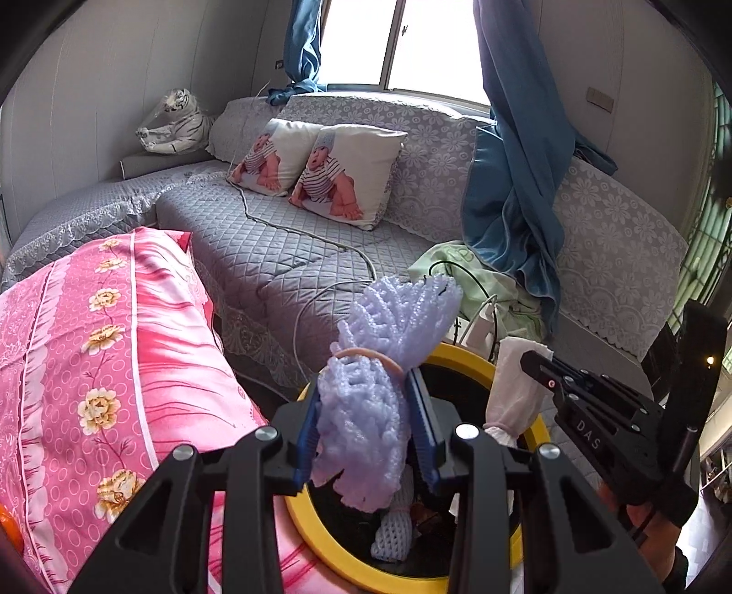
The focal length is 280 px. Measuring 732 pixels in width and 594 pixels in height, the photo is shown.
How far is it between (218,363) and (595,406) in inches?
13.50

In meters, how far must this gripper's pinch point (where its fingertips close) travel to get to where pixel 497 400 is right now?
0.130

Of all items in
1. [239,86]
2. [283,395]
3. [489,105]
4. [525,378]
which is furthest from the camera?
[239,86]

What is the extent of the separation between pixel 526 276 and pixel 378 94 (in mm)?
1122

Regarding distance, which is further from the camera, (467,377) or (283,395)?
(283,395)

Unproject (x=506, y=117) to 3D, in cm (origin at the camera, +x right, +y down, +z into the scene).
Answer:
(41.8, -58.0, 61.5)

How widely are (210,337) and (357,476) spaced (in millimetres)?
290

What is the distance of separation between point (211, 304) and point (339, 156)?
2.264 feet

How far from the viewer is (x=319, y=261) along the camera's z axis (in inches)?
25.52

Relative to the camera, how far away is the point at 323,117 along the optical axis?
1077 millimetres

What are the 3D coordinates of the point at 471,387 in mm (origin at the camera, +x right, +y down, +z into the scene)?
(126, 92, 312)

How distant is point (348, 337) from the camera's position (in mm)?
124

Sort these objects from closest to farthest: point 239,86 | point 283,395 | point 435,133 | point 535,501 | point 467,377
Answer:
point 535,501 < point 467,377 < point 283,395 < point 435,133 < point 239,86

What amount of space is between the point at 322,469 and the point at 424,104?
1.204 metres

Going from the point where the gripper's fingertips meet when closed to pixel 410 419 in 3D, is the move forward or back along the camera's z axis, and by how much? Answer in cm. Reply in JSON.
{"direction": "back", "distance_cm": 3.4}

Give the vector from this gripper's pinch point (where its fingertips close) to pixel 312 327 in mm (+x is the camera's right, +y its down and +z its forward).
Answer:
(-98, -4, 376)

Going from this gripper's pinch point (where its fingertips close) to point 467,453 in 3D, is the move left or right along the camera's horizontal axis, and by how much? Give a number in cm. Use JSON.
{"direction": "right", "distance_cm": 2.8}

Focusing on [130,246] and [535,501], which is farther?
[130,246]

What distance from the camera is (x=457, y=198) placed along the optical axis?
32.63 inches

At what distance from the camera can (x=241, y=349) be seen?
0.631 metres

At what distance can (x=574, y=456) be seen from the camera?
12.36 inches

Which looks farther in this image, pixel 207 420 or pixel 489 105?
pixel 489 105

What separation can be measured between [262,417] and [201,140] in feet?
7.074

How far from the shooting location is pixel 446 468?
0.213 ft

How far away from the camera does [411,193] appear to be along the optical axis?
0.919 metres

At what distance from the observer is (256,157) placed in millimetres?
1037

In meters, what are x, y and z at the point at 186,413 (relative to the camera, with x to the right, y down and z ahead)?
(-0.149, 0.086, 0.188)
